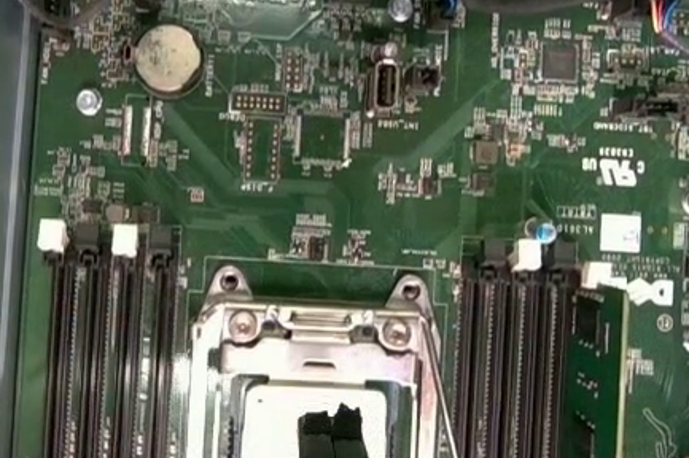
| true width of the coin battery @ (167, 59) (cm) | 2.1 |
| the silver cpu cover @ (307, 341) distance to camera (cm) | 18.7 |
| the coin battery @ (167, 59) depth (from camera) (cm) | 18.8 |
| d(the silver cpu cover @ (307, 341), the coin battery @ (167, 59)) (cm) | 9.3 |
